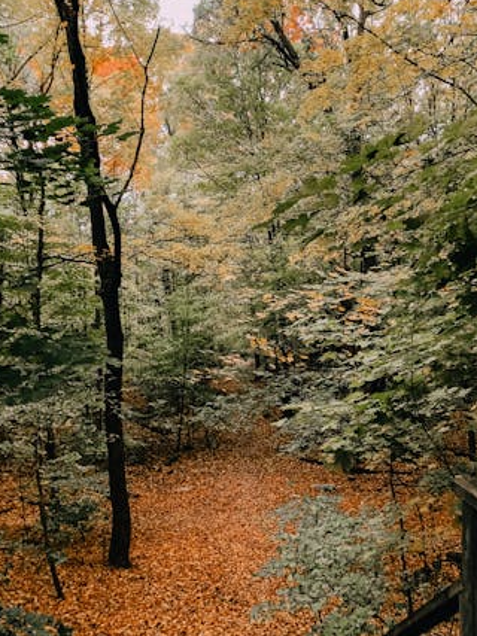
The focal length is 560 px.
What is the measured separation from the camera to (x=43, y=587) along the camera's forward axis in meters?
9.07

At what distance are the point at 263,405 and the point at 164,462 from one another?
12.7 ft

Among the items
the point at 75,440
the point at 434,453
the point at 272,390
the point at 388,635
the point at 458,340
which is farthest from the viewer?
the point at 272,390

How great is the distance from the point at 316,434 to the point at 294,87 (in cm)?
1085

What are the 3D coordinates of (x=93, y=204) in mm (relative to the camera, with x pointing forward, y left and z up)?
(9403, 2366, 1808)

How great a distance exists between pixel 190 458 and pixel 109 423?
8074 mm

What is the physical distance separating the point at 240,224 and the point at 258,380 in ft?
33.6

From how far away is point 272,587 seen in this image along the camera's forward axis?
922 centimetres

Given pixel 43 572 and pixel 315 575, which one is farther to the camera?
pixel 43 572

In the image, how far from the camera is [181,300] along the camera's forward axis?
16.4 metres

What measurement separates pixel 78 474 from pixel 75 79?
6.50 metres

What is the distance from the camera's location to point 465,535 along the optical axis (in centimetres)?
179

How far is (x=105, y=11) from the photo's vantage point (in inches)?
432

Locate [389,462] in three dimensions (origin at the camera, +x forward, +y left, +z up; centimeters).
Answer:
(516, -143, -137)

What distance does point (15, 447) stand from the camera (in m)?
8.55

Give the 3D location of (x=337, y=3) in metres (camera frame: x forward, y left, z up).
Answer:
(6.18, -1.03, 3.21)

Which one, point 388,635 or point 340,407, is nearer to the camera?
point 388,635

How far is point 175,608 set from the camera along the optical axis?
28.5ft

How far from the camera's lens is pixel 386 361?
3531 mm

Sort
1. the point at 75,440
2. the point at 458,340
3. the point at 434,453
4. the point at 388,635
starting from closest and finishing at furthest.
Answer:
the point at 388,635 < the point at 458,340 < the point at 434,453 < the point at 75,440

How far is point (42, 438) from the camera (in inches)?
361

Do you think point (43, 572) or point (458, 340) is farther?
point (43, 572)

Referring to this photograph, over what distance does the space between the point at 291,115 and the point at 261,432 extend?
9984mm
